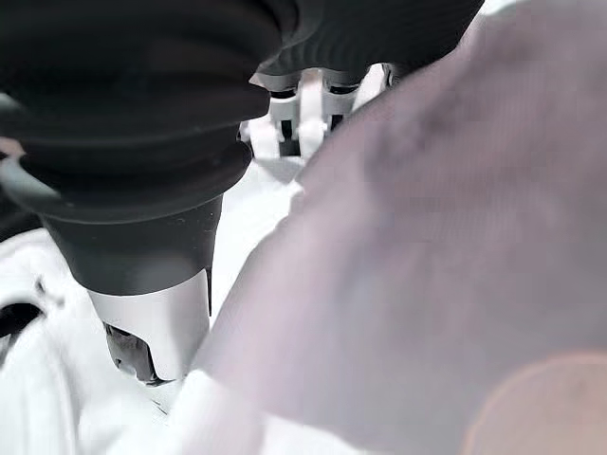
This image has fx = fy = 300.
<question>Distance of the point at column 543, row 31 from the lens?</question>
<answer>I'd say 3.3 inches.</answer>
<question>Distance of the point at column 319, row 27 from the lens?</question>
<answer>I'd say 2.7 inches.</answer>
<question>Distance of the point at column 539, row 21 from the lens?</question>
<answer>I'd say 3.3 inches.</answer>
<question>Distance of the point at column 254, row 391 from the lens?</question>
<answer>I'd say 2.7 inches.</answer>
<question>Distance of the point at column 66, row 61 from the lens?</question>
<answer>I'd say 1.3 inches.</answer>
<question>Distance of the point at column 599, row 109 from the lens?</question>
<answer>I'd say 3.2 inches.</answer>
